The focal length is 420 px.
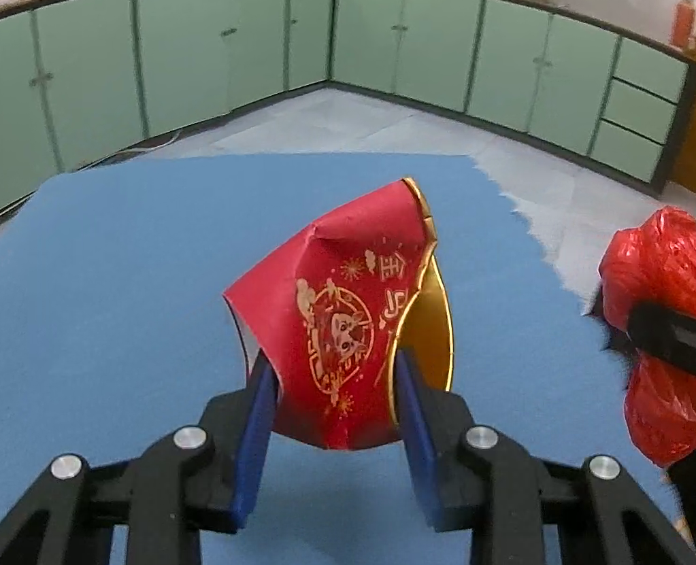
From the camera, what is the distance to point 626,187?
1.77 m

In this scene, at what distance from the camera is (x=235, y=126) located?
6.249 ft

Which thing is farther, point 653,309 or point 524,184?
point 524,184

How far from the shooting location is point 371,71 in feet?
7.57

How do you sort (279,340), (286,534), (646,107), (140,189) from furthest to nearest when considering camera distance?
(646,107) → (140,189) → (286,534) → (279,340)

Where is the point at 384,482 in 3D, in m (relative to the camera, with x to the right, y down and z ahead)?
(0.019, 0.104, 0.199)

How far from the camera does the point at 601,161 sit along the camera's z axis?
5.976ft

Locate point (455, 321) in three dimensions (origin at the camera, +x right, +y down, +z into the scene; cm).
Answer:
(7.6, 2.8, 29.1)

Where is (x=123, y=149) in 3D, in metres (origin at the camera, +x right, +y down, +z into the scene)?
(-0.953, -0.554, 1.529)

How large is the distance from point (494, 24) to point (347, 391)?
88.16 inches

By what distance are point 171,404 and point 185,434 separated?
6.53 inches

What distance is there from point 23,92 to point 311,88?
69.01 inches

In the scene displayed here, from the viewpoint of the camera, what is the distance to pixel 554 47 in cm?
164.5

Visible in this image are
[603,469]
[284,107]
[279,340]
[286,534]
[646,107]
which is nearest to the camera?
[603,469]

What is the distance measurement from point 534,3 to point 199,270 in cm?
212.3

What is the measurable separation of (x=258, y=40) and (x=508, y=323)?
2072 mm

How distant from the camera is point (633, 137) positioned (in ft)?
5.40

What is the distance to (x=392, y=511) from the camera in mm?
187

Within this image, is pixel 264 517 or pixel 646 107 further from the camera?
pixel 646 107

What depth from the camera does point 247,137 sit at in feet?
5.92

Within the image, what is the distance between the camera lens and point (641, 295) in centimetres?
11.6

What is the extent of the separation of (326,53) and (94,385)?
260.2cm

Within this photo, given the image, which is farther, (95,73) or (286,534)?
(95,73)
